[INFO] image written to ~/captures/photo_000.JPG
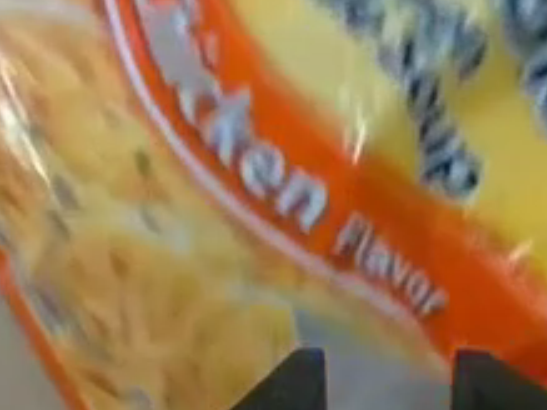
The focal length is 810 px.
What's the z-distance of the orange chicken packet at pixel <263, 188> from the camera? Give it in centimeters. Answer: roughly 11.5 cm
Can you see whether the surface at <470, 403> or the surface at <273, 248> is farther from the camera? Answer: the surface at <273, 248>
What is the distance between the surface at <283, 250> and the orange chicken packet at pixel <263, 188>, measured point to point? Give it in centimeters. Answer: roughly 0.9 cm
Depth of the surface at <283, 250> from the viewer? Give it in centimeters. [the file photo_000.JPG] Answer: roughly 11.5 cm
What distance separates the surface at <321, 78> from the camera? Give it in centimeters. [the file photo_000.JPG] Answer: roughly 11.6 cm
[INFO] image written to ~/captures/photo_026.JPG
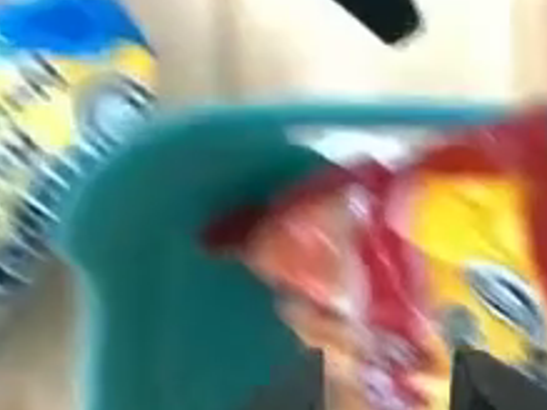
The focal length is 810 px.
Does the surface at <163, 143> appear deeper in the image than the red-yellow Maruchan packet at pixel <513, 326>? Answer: yes
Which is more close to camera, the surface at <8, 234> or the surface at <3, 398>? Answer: the surface at <8, 234>
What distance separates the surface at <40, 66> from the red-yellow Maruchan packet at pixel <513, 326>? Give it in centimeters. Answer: roughly 12.4 cm
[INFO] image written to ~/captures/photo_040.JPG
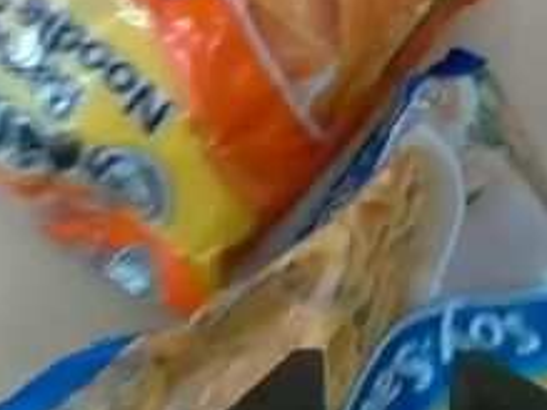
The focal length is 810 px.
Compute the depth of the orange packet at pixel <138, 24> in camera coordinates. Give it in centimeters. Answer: roughly 16.0 cm
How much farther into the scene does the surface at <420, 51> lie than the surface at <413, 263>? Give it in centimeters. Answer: roughly 2.4 cm
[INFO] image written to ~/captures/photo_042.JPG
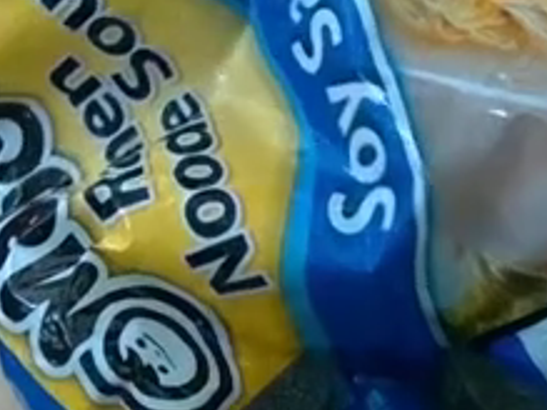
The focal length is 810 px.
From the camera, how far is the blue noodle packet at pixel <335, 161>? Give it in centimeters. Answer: roughly 9.7 cm
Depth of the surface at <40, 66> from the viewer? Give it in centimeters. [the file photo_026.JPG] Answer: roughly 19.6 cm
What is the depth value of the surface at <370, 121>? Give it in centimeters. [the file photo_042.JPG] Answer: roughly 9.6 cm
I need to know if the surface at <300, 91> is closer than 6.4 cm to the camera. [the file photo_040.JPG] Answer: no
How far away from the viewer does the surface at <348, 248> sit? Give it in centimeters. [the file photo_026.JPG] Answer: roughly 15.8 cm
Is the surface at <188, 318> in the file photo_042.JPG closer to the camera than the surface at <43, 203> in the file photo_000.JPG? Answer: yes
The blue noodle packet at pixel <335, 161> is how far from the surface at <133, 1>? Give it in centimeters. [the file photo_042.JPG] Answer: roughly 3.7 cm
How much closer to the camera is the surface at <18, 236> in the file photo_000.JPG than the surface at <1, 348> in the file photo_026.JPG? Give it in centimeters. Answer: 11.0 cm
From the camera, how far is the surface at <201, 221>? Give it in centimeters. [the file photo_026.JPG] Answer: roughly 22.1 cm
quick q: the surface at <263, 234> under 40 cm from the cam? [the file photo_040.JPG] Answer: yes
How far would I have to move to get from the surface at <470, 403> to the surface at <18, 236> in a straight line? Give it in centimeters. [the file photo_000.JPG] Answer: roughly 7.1 cm
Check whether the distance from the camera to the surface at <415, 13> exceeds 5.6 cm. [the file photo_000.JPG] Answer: yes
